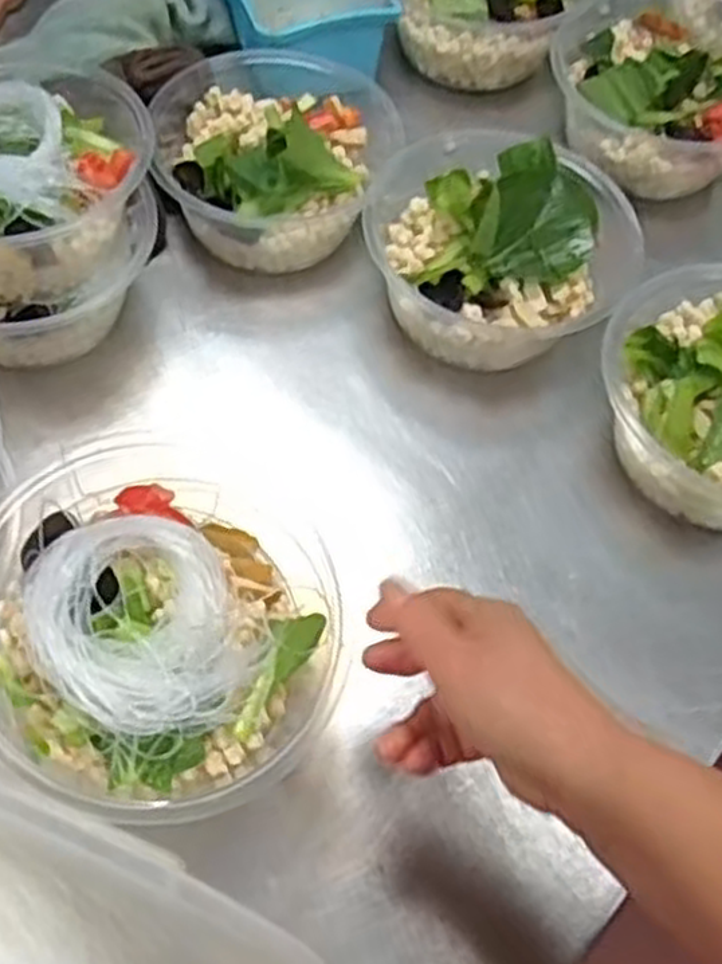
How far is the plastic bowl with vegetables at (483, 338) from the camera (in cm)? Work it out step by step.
Opposite edges: (365, 246), (645, 248)
Actual size ≈ 17.9 cm
Size in pixels = √((645 − 365)² + (248 − 246)²) = 280 px
Focal length ≈ 1000 px
Depth = focal length × actual size / size in pixels = 1000 × 17.9 / 280 = 63.9 cm
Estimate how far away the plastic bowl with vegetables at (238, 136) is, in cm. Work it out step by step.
Opposite edges: (154, 144), (403, 144)
Actual size ≈ 17.3 cm
Size in pixels = 403 − 154 = 249 px
Depth = focal length × actual size / size in pixels = 1000 × 17.3 / 249 = 69.5 cm
